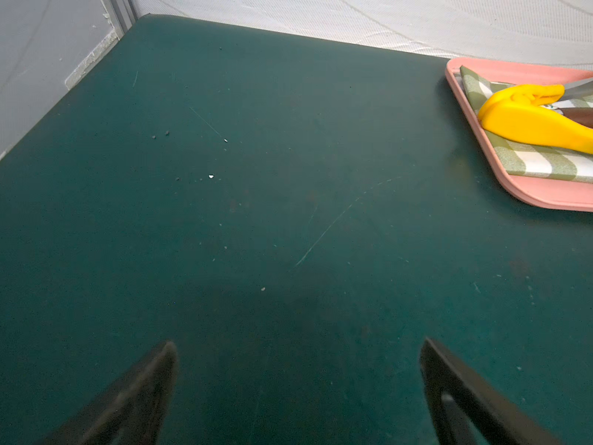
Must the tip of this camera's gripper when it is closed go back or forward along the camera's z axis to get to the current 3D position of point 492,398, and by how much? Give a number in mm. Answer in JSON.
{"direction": "back", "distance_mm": 29}

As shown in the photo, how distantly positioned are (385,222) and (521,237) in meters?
0.103

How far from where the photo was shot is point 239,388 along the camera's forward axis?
12.8 cm

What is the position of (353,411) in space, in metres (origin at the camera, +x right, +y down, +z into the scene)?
(0.028, 0.088, 0.126)

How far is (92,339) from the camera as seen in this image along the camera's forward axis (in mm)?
136

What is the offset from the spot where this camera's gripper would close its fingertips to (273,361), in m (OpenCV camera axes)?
(-0.013, 0.021, 0.039)

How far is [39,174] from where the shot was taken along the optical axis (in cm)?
19.1

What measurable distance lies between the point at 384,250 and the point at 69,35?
1.437ft

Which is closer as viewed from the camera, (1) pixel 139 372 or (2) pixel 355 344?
(1) pixel 139 372

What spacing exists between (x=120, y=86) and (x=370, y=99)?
26.2 centimetres

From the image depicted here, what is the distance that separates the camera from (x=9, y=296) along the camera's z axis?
0.475 feet

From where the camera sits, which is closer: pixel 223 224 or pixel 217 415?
pixel 217 415

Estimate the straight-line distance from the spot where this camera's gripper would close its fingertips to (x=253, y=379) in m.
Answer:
0.050

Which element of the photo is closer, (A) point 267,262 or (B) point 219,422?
(B) point 219,422

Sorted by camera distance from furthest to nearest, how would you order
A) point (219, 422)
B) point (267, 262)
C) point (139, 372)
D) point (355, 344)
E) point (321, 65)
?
1. point (321, 65)
2. point (267, 262)
3. point (355, 344)
4. point (219, 422)
5. point (139, 372)

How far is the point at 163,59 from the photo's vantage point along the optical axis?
28.8 centimetres

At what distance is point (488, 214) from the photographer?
19.4cm

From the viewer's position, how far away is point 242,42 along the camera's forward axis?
12.73 inches

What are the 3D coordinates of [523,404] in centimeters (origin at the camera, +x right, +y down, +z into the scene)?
(12.0, 9.0, 13.2)

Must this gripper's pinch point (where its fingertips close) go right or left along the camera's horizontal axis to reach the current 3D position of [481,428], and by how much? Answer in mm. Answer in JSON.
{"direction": "right", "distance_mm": 47}

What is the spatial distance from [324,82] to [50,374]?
1.019 feet

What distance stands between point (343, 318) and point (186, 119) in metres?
0.212

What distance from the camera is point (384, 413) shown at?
127mm

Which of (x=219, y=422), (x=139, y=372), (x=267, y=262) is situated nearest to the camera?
(x=139, y=372)

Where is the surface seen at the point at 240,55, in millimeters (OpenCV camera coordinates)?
(-69, -194, 305)

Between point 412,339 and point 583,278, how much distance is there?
0.140 meters

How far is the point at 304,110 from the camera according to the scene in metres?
0.251
